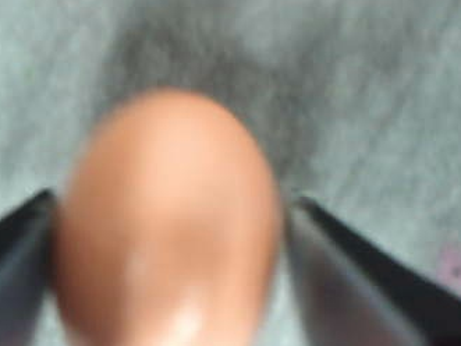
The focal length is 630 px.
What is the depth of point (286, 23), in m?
0.139
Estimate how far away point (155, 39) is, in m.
0.141
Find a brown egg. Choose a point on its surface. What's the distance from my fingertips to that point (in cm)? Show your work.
Where the fingertips would meet: at (179, 204), depth ≈ 13.4 cm
Brown egg: at (166, 232), depth ≈ 10.4 cm
Forward = object depth - fingertip depth = 10.4 - 13.4 = -3.0 cm
Right of the fingertips ≈ -0.2 cm
Down from the fingertips ≈ -0.1 cm
Total distance = sqrt(forward^2 + right^2 + down^2) = sqrt((-3.0)^2 + (-0.2)^2 + (-0.1)^2) = 3.0 cm
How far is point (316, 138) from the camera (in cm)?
14.0
